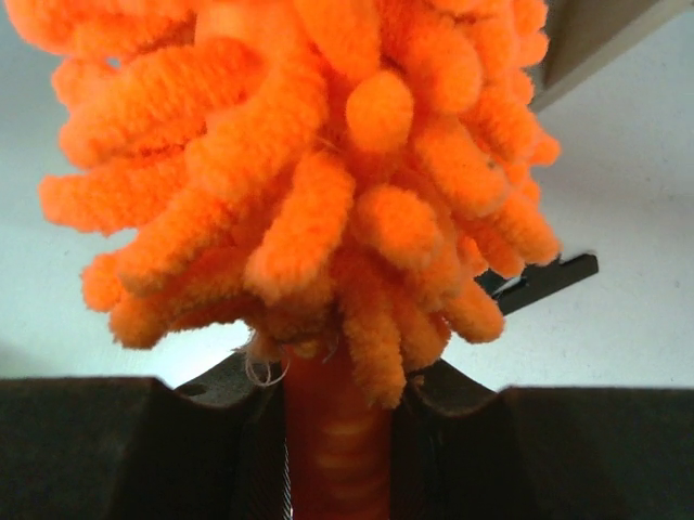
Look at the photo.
sensor-to-pixel (x=692, y=280) distance: 39 cm
distance from camera to pixel (x=248, y=91): 6 cm
pixel (x=35, y=191) camera depth: 38 cm
pixel (x=253, y=320) distance from lens: 8 cm
